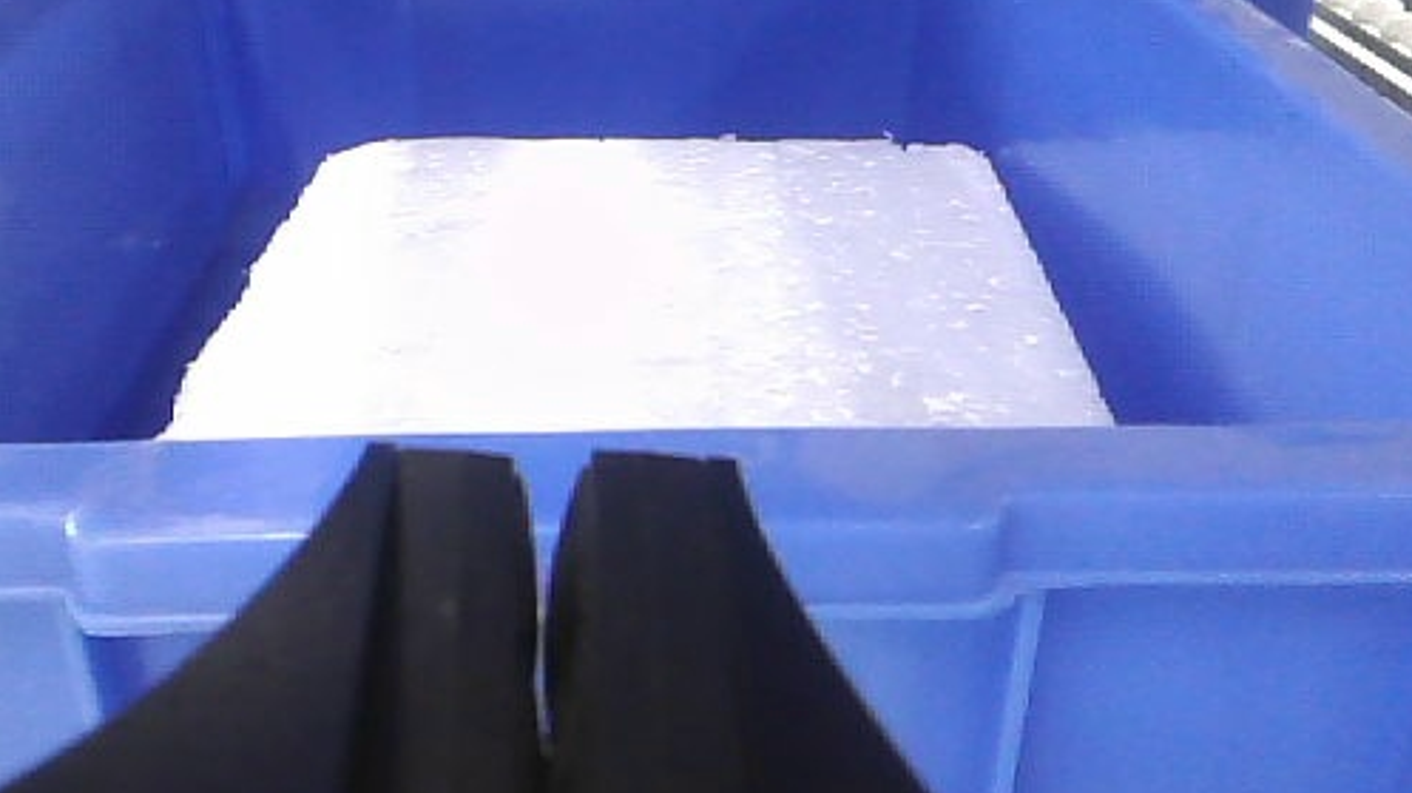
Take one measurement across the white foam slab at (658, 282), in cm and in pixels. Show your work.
True size ≈ 23.9 cm
Opposite edges: (243, 289), (1044, 277)
Size in pixels = √((1044 − 243)² + (289 − 277)²) = 801 px
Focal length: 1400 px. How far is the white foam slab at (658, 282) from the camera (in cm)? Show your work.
Distance from the camera = focal length × true size ÷ size in pixels = 1400 × 23.9 ÷ 801 = 41.8 cm
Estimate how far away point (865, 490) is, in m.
0.180
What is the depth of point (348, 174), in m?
0.520
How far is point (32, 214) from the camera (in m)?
0.417
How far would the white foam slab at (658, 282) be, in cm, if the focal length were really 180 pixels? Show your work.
Distance from the camera = focal length × true size ÷ size in pixels = 180 × 23.9 ÷ 801 = 5.4 cm
